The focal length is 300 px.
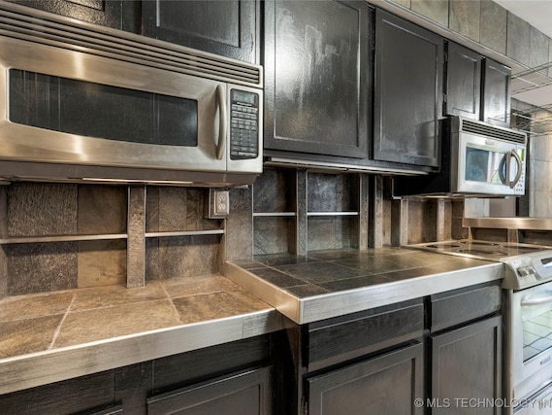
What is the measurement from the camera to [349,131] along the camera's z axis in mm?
1451

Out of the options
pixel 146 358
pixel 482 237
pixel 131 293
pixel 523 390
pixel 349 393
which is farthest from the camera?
pixel 482 237

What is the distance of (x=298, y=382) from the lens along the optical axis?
0.93 meters

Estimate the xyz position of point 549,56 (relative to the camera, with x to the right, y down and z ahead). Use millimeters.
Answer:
(2286, -1256, 2430)

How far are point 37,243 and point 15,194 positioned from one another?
0.66 ft

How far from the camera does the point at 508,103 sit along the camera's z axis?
2134 millimetres

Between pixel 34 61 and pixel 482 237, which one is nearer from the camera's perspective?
pixel 34 61

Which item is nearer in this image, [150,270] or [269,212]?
[150,270]

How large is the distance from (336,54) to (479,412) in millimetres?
1833

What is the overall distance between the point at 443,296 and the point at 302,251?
74 cm

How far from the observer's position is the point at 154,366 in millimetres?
829

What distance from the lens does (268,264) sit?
4.64 ft

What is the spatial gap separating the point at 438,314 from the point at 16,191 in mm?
1755

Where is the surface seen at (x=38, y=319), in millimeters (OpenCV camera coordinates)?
(-728, 342, 922)

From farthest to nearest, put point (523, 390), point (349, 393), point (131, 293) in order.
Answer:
point (523, 390), point (131, 293), point (349, 393)

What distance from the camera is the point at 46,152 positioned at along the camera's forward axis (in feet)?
2.79

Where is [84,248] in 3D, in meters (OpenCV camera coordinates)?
(-0.81, 0.17, 1.27)

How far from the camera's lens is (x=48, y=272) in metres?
1.20

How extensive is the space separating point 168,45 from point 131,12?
147 millimetres

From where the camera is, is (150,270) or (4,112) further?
(150,270)

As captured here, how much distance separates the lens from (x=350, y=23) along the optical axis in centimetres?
144

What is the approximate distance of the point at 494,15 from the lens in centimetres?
201

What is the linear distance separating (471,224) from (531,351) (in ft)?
3.30
